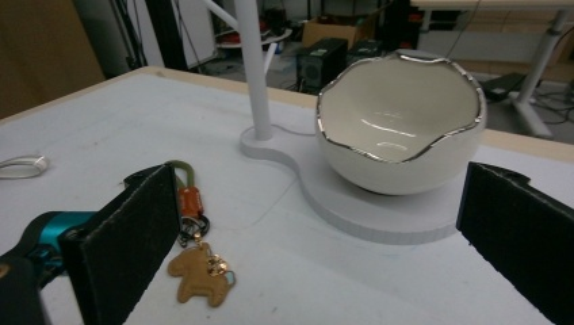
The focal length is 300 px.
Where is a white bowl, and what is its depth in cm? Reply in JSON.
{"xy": [401, 106], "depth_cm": 28.8}
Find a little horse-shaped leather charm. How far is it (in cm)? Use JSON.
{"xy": [207, 280], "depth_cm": 21.5}
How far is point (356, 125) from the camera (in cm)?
29.6
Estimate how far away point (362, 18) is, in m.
2.59
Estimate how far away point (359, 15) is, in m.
2.69
